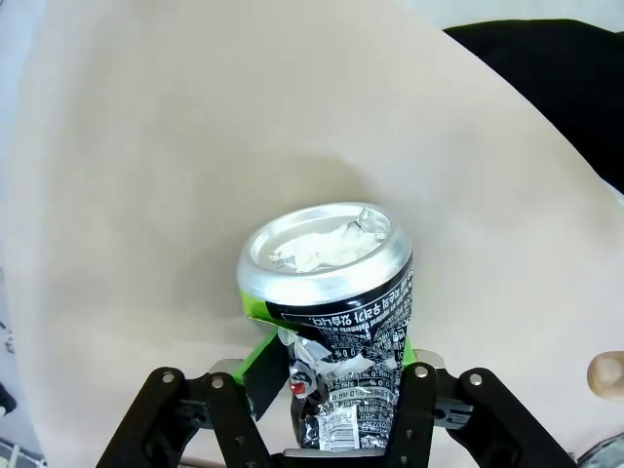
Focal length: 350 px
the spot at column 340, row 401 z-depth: 111 mm
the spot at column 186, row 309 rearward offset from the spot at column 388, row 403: 25 mm
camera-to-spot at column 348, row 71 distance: 102 mm
